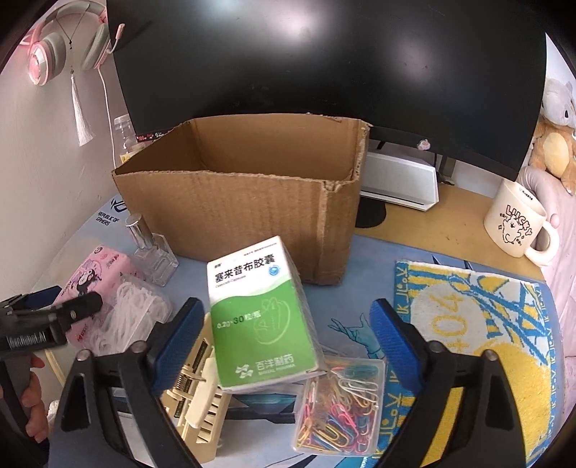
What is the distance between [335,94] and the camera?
201mm

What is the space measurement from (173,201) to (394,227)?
23.8 cm

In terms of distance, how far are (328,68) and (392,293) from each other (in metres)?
0.235

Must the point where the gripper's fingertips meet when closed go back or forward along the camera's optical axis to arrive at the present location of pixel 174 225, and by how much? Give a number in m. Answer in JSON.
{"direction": "forward", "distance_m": 0.042}

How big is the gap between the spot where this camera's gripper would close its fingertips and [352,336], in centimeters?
6.9

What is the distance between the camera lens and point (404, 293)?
0.583 feet

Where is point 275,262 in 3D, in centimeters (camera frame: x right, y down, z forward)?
(-0.6, 1.2, 11.4)

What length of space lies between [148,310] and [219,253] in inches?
3.10

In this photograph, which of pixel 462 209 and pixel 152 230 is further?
pixel 462 209

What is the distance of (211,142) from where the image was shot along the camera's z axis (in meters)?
0.274

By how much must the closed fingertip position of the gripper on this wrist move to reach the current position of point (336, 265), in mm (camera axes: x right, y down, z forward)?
(35, -17, 30)

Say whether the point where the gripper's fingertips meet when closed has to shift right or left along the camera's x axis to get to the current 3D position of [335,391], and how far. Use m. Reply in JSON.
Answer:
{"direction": "right", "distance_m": 0.029}

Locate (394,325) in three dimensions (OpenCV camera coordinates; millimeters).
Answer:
(44, 35, 79)

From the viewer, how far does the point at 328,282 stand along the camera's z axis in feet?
0.586

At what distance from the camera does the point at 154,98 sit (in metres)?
0.239

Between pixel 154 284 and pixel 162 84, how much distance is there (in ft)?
0.891

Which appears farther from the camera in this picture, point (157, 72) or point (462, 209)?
point (462, 209)

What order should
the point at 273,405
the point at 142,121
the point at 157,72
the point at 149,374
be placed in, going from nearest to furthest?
the point at 149,374
the point at 273,405
the point at 157,72
the point at 142,121

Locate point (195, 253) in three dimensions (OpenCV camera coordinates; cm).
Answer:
(-8.6, 1.4, 19.6)

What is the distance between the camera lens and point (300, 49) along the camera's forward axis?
0.169 metres

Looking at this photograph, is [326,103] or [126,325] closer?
[126,325]

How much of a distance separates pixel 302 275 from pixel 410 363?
0.119m

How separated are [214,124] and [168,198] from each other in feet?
0.531

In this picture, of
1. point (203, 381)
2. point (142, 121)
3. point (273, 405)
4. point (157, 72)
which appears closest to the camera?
point (203, 381)

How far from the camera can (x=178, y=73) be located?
0.207 meters

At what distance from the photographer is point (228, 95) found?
227 millimetres

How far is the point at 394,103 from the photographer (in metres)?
0.187
